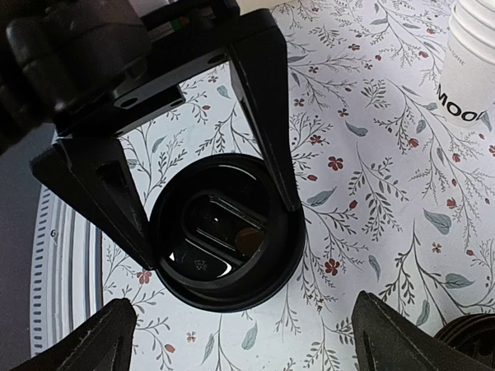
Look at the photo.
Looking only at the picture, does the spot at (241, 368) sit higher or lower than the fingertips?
The spot at (241, 368) is lower in the picture.
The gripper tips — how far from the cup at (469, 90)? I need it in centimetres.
Around 28.9 cm, I'd say.
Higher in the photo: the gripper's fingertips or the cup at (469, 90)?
In the photo, the cup at (469, 90) appears higher than the gripper's fingertips.
